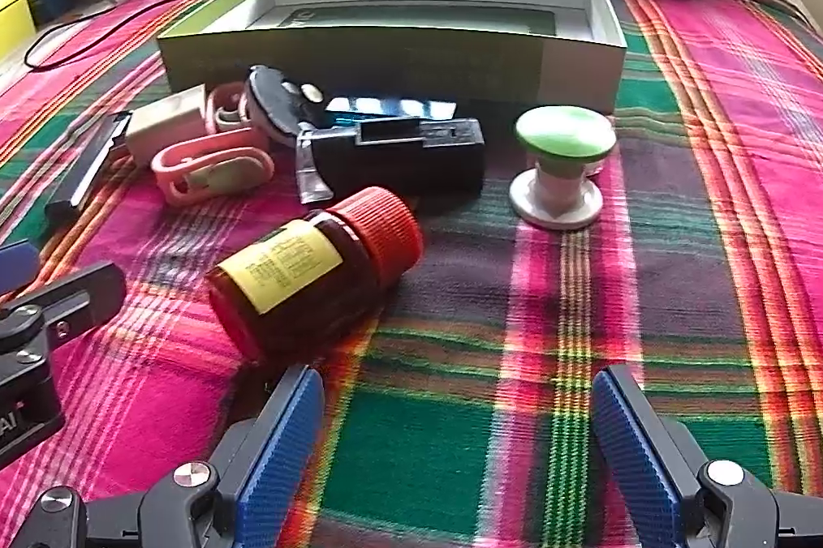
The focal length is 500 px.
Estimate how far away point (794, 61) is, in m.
0.303
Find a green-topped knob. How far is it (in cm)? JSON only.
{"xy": [561, 165], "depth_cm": 15.6}
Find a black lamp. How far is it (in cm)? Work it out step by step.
Location: (398, 156)
Edge pixels: (295, 159), (484, 161)
Size in pixels = √((484 - 295)² + (161 - 159)²) = 189 px
Physical size ≈ 6.7 cm
Depth = focal length × physical size / size in pixels = 500 × 6.7 / 189 = 17.7 cm
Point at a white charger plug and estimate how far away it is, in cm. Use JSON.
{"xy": [163, 126], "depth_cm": 19.1}
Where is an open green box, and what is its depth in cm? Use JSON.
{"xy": [392, 51], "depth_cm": 21.7}
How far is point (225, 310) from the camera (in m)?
0.115
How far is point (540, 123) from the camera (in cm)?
16.2
